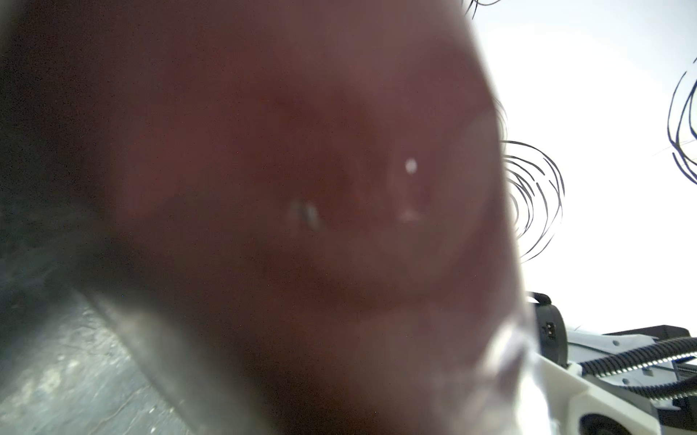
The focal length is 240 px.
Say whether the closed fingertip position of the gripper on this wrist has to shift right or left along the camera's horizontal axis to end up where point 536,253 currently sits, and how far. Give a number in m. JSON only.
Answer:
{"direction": "right", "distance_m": 0.482}

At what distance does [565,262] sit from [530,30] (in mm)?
503

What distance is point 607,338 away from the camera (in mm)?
260

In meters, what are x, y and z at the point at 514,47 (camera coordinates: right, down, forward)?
(0.342, -0.331, 0.495)

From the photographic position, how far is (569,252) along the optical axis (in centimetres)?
59.8

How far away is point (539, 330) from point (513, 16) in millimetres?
561

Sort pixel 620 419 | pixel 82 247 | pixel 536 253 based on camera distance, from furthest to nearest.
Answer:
pixel 536 253, pixel 620 419, pixel 82 247

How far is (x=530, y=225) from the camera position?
0.59m

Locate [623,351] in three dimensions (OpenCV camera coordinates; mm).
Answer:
(286, 126, 250)

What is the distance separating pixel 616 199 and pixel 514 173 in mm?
223

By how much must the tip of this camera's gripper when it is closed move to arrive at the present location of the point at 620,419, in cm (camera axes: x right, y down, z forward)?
(13.6, 4.2, 2.5)

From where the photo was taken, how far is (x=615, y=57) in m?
0.47

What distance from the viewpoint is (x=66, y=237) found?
79 mm

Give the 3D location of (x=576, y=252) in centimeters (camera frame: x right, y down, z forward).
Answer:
(56.3, 7.4, 59.6)

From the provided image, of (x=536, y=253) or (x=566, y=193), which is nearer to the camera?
(x=566, y=193)

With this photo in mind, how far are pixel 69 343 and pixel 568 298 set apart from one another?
88.7 cm

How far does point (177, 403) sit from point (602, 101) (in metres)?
0.77

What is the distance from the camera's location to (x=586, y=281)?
0.61 m

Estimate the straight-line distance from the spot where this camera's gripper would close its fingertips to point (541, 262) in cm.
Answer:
72.5

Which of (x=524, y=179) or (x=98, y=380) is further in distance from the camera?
(x=524, y=179)

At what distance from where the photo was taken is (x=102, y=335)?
0.293 feet

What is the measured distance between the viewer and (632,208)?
0.54m

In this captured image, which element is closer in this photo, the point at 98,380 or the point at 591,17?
the point at 98,380

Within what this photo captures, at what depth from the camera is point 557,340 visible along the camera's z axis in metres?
0.21

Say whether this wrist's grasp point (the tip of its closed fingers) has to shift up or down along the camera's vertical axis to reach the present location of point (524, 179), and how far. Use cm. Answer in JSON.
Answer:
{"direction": "up", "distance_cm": 14.0}

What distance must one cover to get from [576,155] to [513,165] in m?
0.12

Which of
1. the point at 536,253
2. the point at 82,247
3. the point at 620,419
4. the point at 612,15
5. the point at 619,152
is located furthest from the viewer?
the point at 536,253
